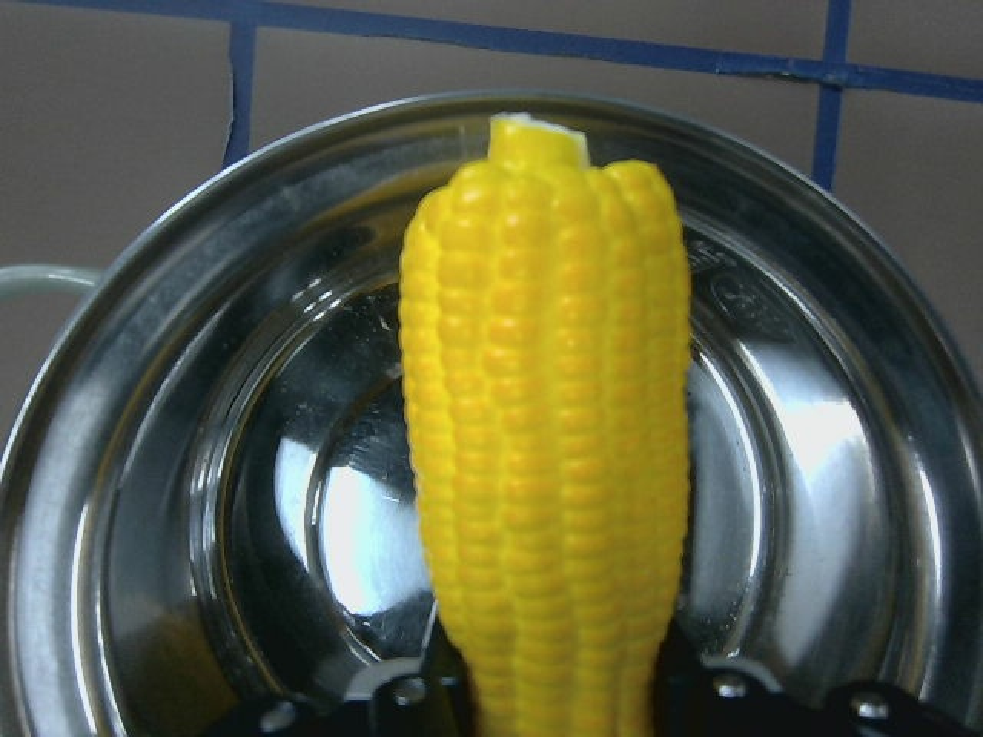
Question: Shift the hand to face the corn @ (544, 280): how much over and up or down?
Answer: left 0.004 metres; up 0.077 metres

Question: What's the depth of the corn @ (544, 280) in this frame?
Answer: 0.111 metres

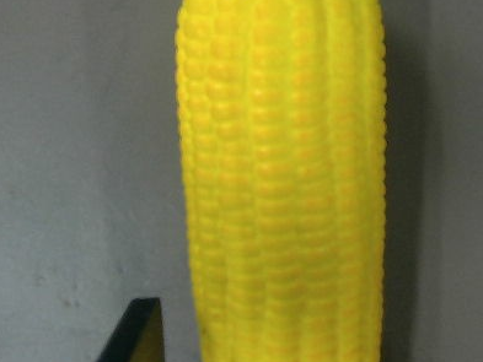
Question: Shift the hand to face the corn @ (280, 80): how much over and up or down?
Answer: left 0.014 metres; up 0.067 metres

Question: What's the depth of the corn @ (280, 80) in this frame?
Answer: 0.119 metres

